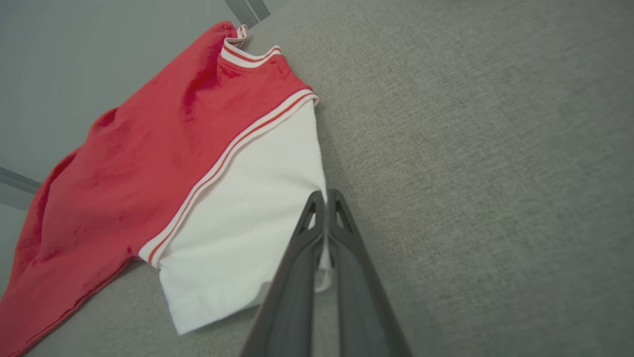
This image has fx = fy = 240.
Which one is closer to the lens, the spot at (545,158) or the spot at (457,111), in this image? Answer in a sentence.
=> The spot at (545,158) is in front.
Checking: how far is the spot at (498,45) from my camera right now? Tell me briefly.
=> Maybe 5.3 in.
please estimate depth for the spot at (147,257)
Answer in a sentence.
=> That's 6.4 in.
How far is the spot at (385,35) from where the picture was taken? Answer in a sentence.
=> It's roughly 7.1 in from the lens.
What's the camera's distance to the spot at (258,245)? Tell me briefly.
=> 5.4 in.
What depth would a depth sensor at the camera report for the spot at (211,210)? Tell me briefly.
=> Approximately 6.3 in.
